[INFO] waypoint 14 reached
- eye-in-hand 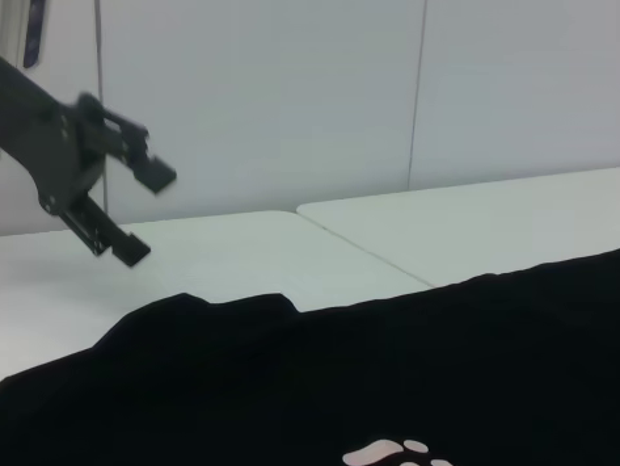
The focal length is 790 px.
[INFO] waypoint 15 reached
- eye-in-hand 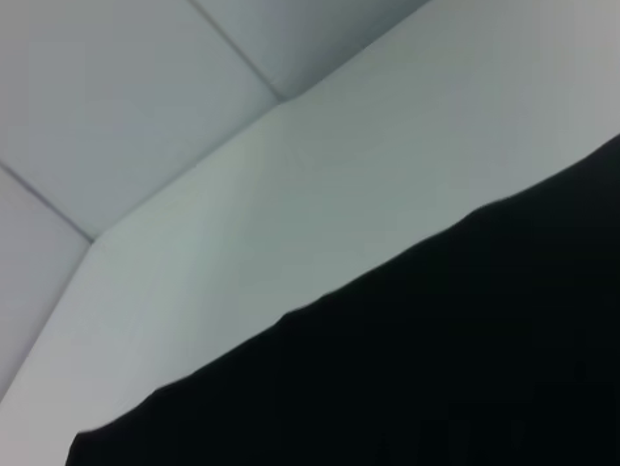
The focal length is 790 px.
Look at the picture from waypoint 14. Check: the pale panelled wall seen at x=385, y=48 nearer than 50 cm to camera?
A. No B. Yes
A
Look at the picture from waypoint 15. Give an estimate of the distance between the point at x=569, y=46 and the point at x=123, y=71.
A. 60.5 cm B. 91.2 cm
A
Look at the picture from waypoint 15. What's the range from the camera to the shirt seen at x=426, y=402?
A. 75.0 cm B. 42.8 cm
B
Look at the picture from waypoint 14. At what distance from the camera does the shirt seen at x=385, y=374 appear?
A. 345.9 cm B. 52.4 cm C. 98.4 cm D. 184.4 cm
B
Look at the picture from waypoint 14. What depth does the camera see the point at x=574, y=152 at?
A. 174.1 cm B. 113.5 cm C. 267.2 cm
B
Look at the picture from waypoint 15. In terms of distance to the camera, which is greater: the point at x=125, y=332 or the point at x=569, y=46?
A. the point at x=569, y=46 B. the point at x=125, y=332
B
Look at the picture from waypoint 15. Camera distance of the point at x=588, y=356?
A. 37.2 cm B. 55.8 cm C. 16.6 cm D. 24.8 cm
A
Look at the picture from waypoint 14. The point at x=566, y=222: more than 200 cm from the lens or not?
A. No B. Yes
A
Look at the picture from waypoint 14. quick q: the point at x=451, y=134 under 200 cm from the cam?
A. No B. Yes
B
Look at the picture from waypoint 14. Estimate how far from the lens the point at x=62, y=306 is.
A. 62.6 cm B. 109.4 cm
A
